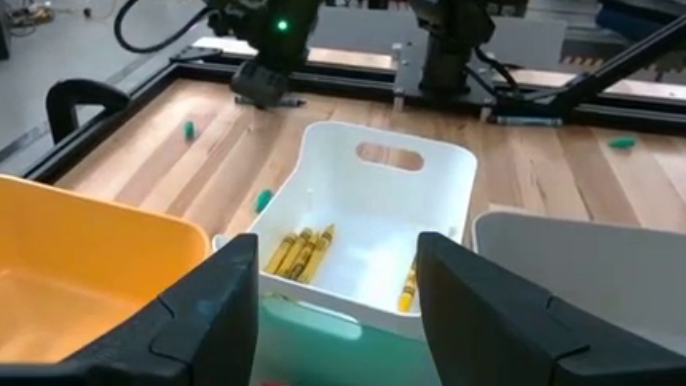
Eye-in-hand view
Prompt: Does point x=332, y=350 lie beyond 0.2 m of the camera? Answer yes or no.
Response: Yes

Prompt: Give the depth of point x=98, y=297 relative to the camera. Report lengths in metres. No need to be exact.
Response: 0.36 m

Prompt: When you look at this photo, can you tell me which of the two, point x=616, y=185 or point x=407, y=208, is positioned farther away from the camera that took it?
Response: Point x=616, y=185

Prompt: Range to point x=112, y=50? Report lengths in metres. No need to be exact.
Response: 3.15 m

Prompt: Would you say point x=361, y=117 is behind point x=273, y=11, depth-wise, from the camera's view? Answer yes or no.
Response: Yes

